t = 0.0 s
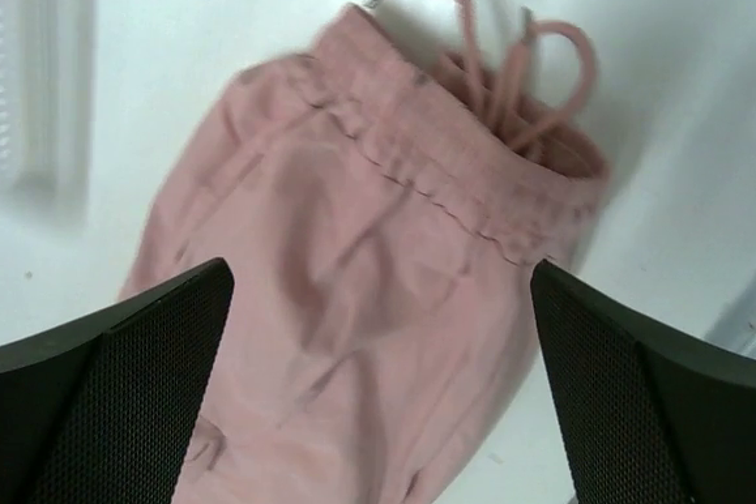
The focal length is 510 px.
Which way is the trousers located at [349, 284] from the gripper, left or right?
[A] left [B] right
A
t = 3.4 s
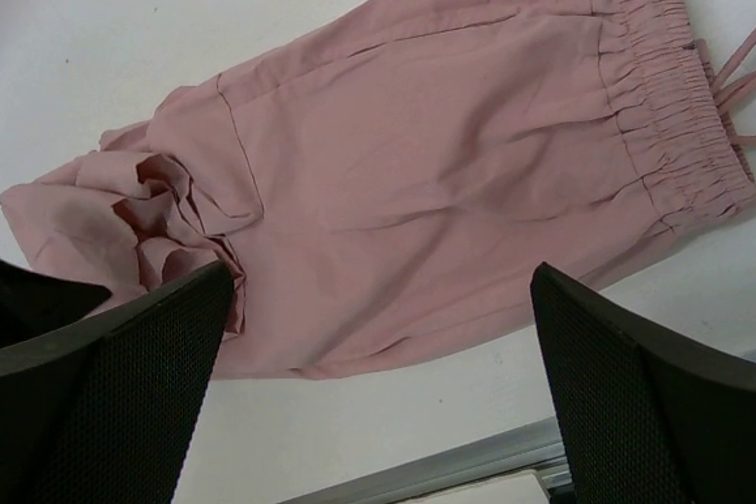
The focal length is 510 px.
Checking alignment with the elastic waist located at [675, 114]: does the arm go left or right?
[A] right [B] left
A
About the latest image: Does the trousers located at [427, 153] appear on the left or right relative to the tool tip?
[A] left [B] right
B
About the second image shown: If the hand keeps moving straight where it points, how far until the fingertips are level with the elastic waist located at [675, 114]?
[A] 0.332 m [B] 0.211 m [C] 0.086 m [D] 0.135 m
D
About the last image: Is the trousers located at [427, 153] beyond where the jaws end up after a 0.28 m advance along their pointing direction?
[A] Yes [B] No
B
